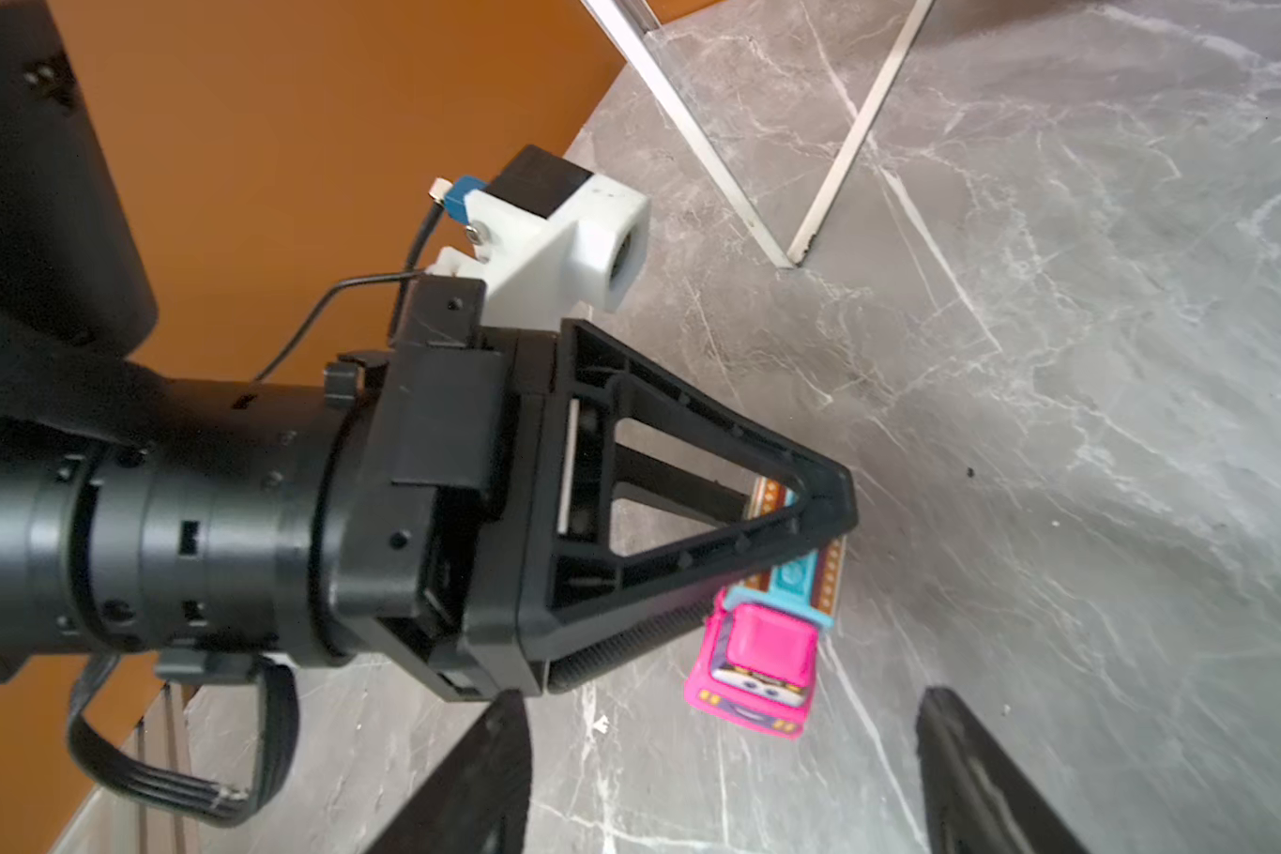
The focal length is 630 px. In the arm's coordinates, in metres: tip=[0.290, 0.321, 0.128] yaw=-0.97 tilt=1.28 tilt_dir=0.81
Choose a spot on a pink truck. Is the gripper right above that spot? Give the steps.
Pink truck: pixel (755, 663)
Spot straight below the gripper: (972, 826)
Error right in the image ≈ -0.018 m
Error up in the image ≈ 0.022 m
Image right, in the arm's axes = (cos(yaw), sin(yaw)) = (cos(-0.97), sin(-0.97)) = (0.565, -0.825)
Image up, in the arm's axes = (-sin(yaw), cos(yaw)) = (0.825, 0.565)
Move = error right × image right + error up × image up = -0.018 × (0.565, -0.825) + 0.022 × (0.825, 0.565) = (0.008, 0.027) m
Target = tip + move = (0.290, 0.321) + (0.008, 0.027) = (0.298, 0.348) m
Distance to move = √(0.008² + 0.027²) = 0.028 m
Lined up (within 0.02 m)? 0.028 ≥ 0.02, so no
